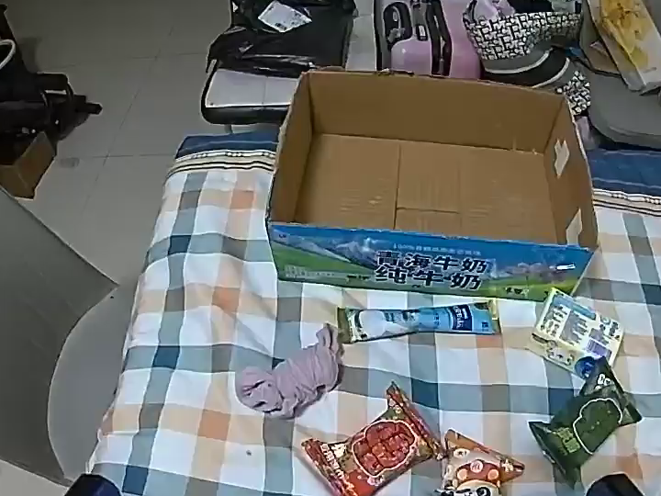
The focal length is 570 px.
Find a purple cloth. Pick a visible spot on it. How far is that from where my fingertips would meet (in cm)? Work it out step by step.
Where the fingertips would meet: at (347, 458), depth ~ 13.1 cm
Purple cloth: at (290, 381), depth ~ 54.9 cm
Ahead = object depth - fingertip depth = 54.9 - 13.1 = 41.8 cm
Right of the fingertips ~ -5.7 cm
Down from the fingertips ~ 3.4 cm
Straight-line distance = sqrt(ahead**2 + right**2 + down**2) = sqrt(41.8**2 + (-5.7)**2 + 3.4**2) = 42.3 cm
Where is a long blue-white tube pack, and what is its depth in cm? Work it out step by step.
Pixel: (420, 321)
Edge pixels: (339, 327), (496, 316)
Apparent size = sqrt((496 - 339)**2 + (327 - 316)**2) = 157 px
Physical size ~ 17.3 cm
Distance = focal length * physical size / apparent size = 570 * 17.3 / 157 = 62.8 cm
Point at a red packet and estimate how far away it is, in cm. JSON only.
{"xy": [367, 448], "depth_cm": 51.2}
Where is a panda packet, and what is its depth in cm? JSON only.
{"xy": [474, 480], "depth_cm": 47.9}
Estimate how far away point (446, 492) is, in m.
0.47
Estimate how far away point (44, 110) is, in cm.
170.3
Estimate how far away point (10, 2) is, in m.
2.62
